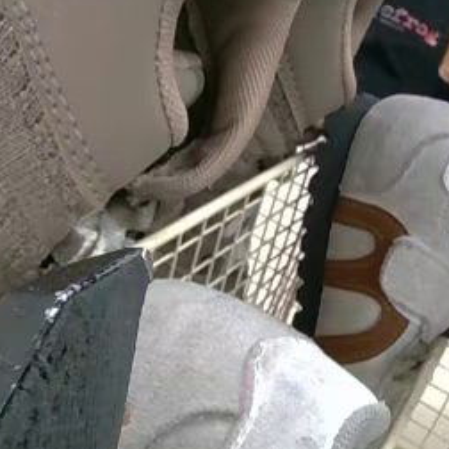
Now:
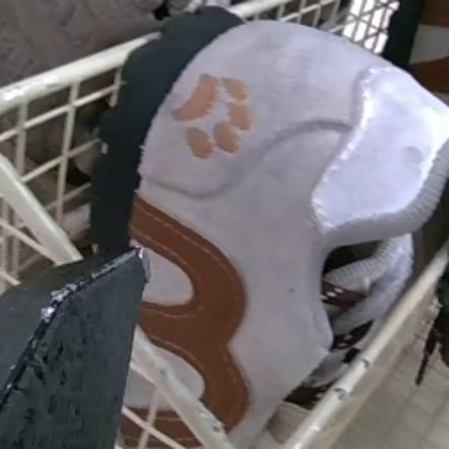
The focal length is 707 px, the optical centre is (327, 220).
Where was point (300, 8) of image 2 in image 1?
[201, 230]
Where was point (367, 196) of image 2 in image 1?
out of view
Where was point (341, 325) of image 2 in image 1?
out of view
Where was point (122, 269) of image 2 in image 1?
on the gripper
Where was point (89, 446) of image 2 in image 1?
on the gripper
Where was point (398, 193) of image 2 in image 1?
out of view
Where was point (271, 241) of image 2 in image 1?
out of view
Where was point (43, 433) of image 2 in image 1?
on the gripper
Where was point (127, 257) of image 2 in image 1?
on the gripper
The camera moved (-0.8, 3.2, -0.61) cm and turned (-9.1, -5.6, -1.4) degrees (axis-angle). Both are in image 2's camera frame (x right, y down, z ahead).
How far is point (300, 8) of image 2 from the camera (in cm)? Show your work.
Same point in image 1: (201, 230)
Lens distortion: small
Corrected for the turn = (201, 230) rotated by (9.1, 5.6, 1.4) degrees = (272, 115)
Shift in y = 115 − 8 = 107 px
Pixels from centre = 115 − 220 = -105 px
Depth = (focal length × move down − pixels from centre × move ahead) ÷ shift = (707 × 3.2 − (-105) × (-0.61)) ÷ 107 = (2262.4 − 64.05) ÷ 107 = 2198.35 ÷ 107 = 20.5 cm
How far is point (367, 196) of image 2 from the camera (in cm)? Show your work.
Same point in image 1: out of view, so can't triangulate
Estimated depth ≈ 13.2 cm
